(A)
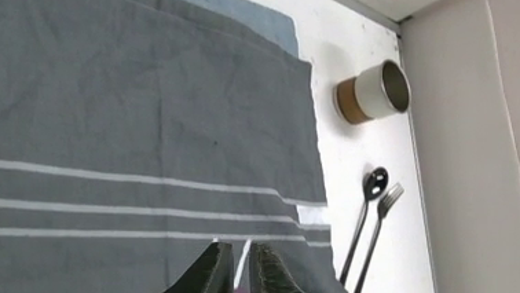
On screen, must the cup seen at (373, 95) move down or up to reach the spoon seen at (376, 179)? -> down
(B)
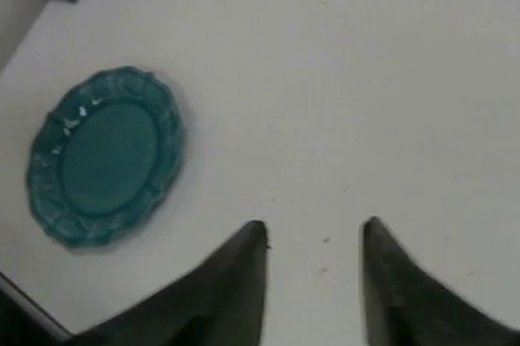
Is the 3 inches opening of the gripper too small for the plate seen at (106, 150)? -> yes
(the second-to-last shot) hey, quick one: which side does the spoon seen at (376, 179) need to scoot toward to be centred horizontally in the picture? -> left
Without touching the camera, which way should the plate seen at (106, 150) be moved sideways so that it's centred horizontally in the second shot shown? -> right
